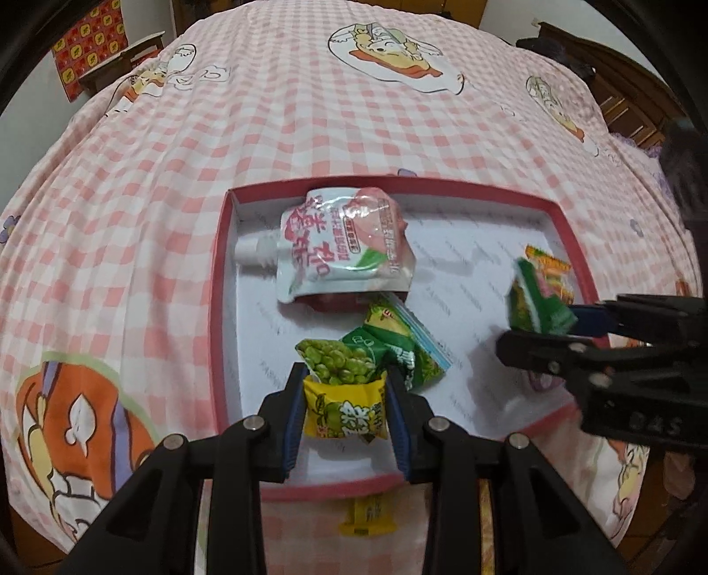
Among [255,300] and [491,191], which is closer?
[255,300]

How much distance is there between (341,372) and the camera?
0.376ft

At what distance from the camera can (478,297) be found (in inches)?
6.77

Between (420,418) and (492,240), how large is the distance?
0.17 meters

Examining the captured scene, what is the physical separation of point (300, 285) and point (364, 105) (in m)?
0.28

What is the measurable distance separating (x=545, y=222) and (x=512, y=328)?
16.8cm

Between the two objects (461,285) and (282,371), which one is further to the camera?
(461,285)

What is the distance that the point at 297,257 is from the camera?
147mm

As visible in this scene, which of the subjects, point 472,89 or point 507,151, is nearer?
point 507,151

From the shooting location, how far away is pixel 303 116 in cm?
23.4

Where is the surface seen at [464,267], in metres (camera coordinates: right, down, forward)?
(0.087, -0.025, 0.179)

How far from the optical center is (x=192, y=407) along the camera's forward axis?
126mm

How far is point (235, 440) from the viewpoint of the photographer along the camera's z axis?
0.223ft

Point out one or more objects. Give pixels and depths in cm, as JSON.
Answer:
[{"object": "pink-checked bedspread", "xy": [265, 110], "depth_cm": 23.6}, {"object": "glossy green pea packet", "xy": [376, 354], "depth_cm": 11.9}, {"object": "soft white-and-pink spouted pouch", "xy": [340, 247], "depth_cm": 13.9}, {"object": "shallow red-rimmed cardboard tray", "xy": [217, 309], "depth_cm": 12.7}]

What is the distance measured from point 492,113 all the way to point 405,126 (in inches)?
8.30

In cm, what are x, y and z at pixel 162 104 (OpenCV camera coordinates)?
(-26.1, -28.7, 24.6)

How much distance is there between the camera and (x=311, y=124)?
229 mm

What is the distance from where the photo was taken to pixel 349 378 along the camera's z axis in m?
0.11
